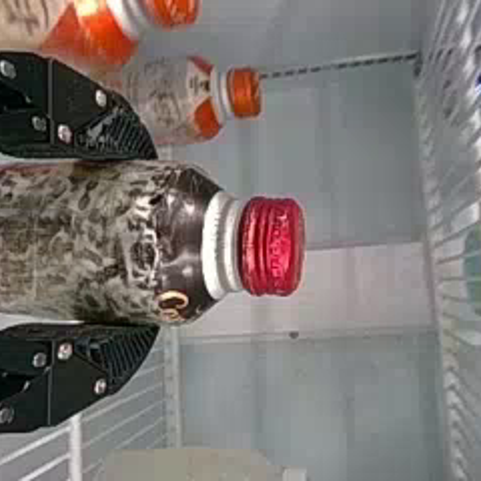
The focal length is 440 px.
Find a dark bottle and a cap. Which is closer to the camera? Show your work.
Dark bottle: pixel (117, 243), depth ≈ 13.8 cm
Cap: pixel (245, 85), depth ≈ 32.6 cm
Depths: 13.8 < 32.6
Closer: dark bottle
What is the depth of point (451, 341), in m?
0.407
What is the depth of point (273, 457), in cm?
45.3
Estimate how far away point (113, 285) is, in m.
0.141
